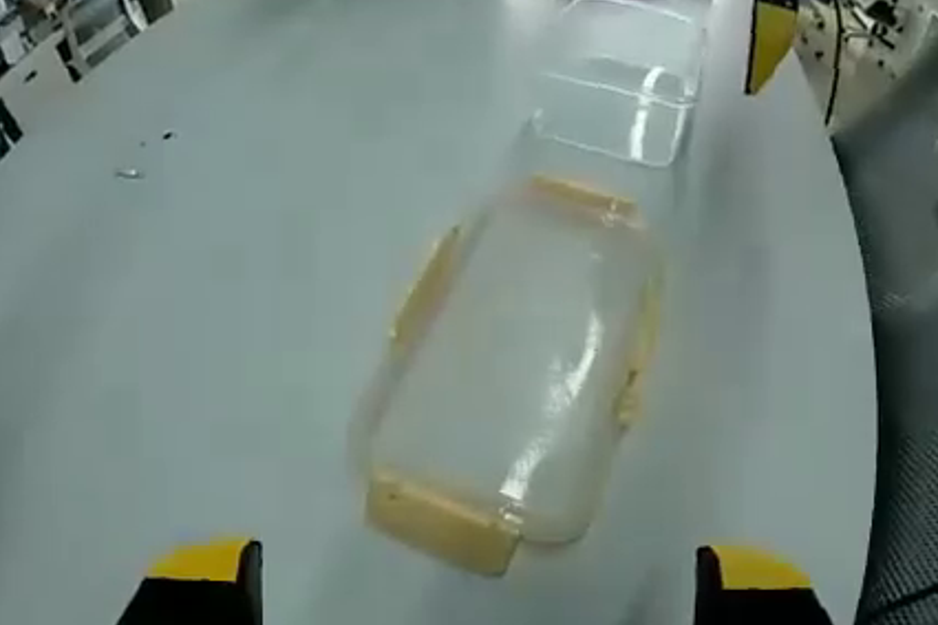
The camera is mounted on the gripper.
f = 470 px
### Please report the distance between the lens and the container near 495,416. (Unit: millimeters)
198mm

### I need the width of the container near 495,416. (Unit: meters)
0.118m

